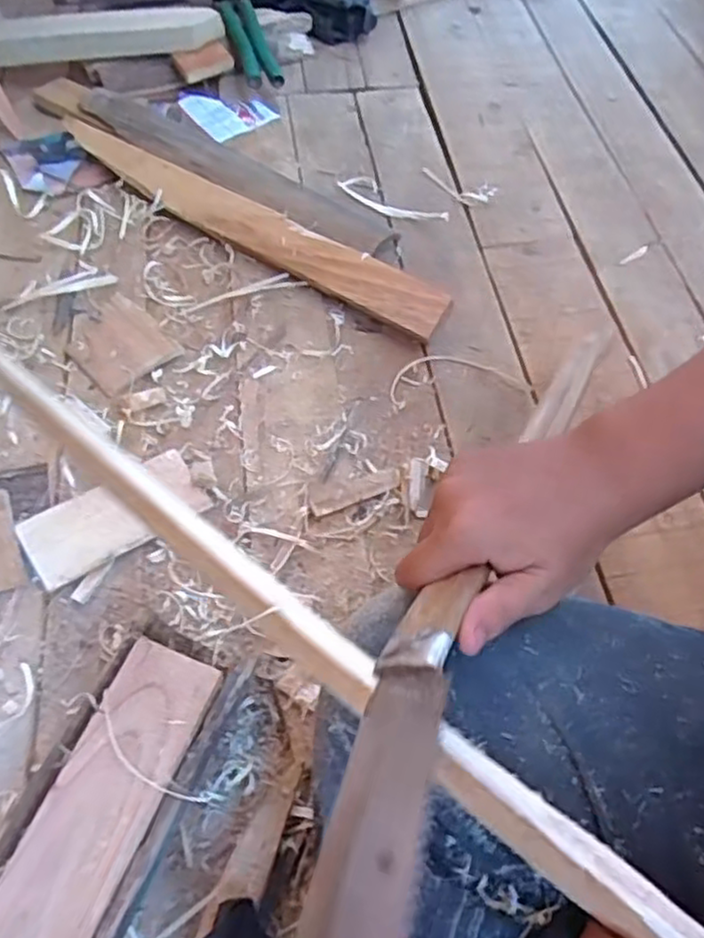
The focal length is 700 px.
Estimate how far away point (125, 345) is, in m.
0.675
